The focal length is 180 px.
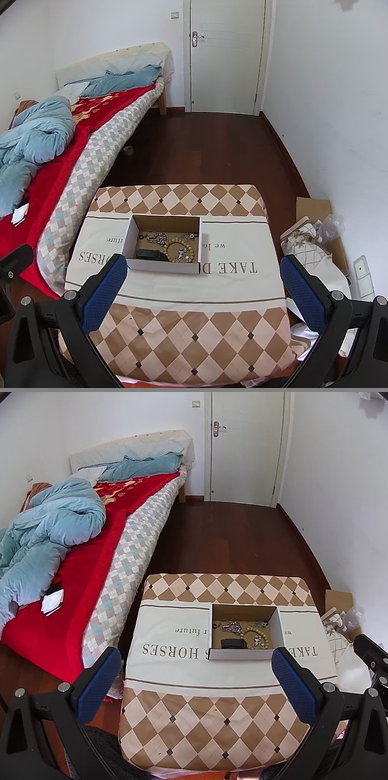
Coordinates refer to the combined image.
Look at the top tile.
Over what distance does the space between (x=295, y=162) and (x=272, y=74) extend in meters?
1.08

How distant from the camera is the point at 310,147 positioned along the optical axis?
40.80 inches

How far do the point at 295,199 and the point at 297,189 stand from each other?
0.11 m

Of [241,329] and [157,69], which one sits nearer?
[241,329]

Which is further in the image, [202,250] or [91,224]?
[91,224]

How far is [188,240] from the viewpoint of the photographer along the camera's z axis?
47.1cm

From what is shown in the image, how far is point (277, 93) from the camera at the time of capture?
1.52 metres

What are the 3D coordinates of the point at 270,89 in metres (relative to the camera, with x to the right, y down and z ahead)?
(0.826, -1.173, 1.677)

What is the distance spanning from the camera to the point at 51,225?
472 mm

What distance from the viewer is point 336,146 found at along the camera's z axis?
743mm

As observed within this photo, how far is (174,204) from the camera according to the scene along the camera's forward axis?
0.56 metres

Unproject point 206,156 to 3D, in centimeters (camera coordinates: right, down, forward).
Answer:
(10.2, -30.4, 148.5)

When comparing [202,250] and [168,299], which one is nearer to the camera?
[168,299]

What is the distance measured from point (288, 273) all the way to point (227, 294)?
33.4 cm

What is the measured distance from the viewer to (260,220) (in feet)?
1.67

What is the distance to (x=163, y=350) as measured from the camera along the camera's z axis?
28.0 centimetres

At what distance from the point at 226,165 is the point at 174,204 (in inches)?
36.74
